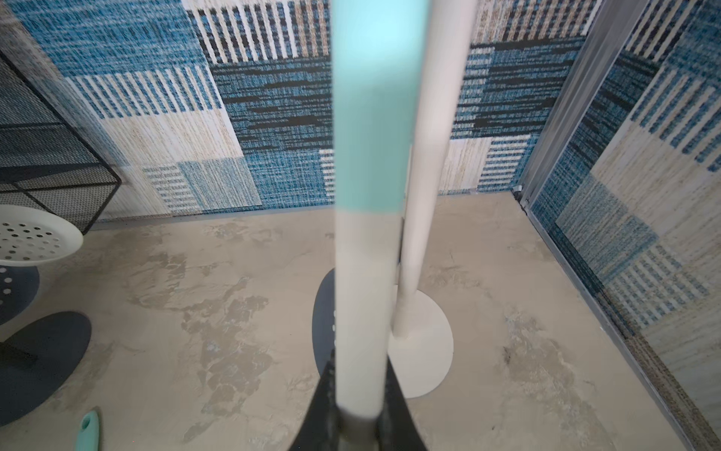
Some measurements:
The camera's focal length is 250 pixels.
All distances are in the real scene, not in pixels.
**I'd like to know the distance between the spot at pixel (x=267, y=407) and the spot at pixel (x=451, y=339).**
It's about 24.8cm.

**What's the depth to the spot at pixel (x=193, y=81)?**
It's roughly 38.8cm from the lens.

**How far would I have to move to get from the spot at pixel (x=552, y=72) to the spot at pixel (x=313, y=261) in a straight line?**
Roughly 48.2cm in a straight line.

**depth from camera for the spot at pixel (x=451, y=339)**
Close to 34.3cm.

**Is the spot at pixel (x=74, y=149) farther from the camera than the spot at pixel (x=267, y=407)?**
yep

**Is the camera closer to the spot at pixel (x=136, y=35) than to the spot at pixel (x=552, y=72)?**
yep

